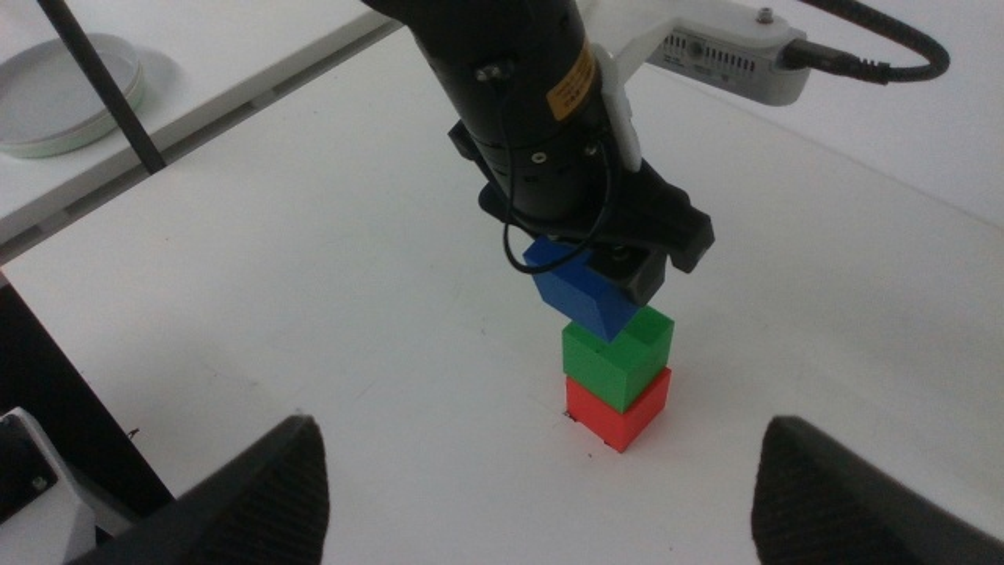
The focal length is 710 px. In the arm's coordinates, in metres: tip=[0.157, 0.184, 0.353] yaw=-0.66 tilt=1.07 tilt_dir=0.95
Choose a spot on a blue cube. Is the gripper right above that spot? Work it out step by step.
Blue cube: pixel (584, 294)
Going straight down, the gripper lands: below the image
Error right in the image ≈ 0.023 m
Error up in the image ≈ 0.180 m
Image right, in the arm's axes = (cos(yaw), sin(yaw)) = (cos(-0.66), sin(-0.66)) = (0.790, -0.613)
Image up, in the arm's axes = (-sin(yaw), cos(yaw)) = (0.613, 0.790)
Move = error right × image right + error up × image up = 0.023 × (0.790, -0.613) + 0.180 × (0.613, 0.790) = (0.129, 0.128) m
Goal = tip + move = (0.157, 0.184) + (0.129, 0.128) = (0.286, 0.312) m
Distance to move = √(0.129² + 0.128²) = 0.182 m
Lined up (within 0.02 m)? 0.182 ≥ 0.02, so no
